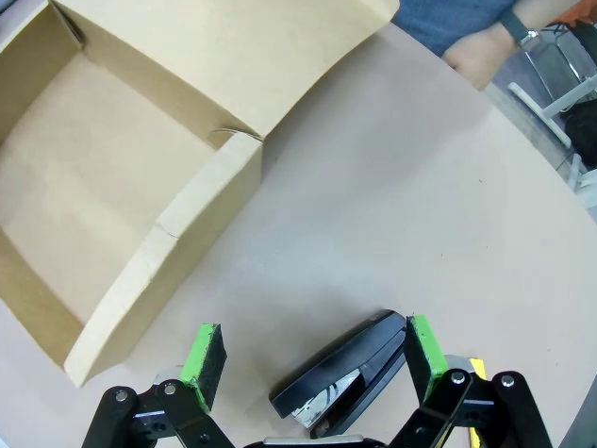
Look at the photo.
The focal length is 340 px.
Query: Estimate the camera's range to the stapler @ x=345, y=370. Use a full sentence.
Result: Looking through the camera, the stapler @ x=345, y=370 is about 0.230 m away.
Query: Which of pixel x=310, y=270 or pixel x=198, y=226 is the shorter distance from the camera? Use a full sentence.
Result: Measured from the camera, the closer of pixel x=310, y=270 and pixel x=198, y=226 is pixel x=198, y=226.
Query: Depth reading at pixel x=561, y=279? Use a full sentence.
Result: The estimated depth of pixel x=561, y=279 from the camera is 0.297 m.
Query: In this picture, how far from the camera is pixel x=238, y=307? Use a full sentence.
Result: The estimated depth of pixel x=238, y=307 from the camera is 0.257 m.
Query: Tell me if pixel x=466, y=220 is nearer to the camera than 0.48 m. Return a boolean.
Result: true
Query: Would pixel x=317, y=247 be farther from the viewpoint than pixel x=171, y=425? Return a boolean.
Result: true
